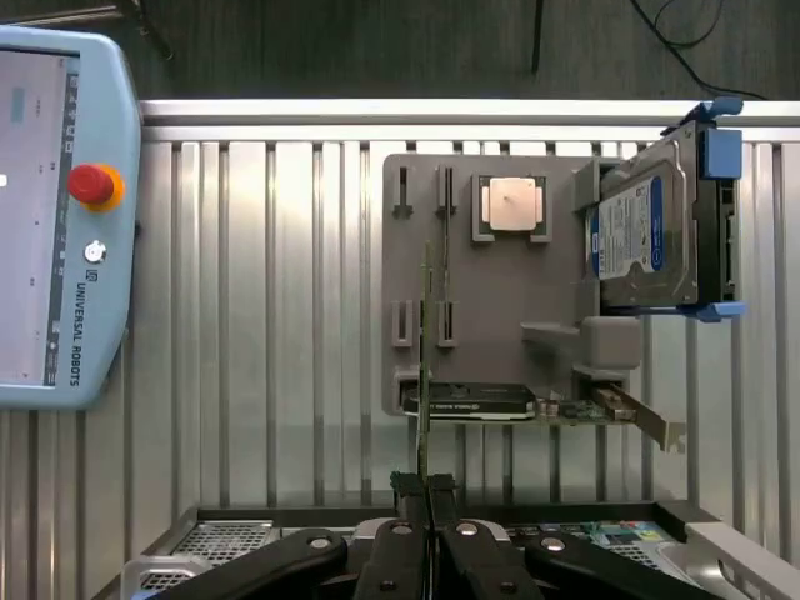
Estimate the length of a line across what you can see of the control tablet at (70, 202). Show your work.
True size ~ 29.4 cm
Edges: (70, 31), (70, 409)
Apparent size = 409 - 31 = 378 px
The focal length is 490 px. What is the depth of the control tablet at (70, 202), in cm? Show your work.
Depth = focal length * true size / apparent size = 490 * 29.4 / 378 = 38.1 cm
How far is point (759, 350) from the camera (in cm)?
42.1
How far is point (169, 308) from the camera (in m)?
0.410
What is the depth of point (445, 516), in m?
0.118
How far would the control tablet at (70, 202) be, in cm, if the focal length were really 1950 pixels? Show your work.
Depth = focal length * true size / apparent size = 1950 * 29.4 / 378 = 151.7 cm
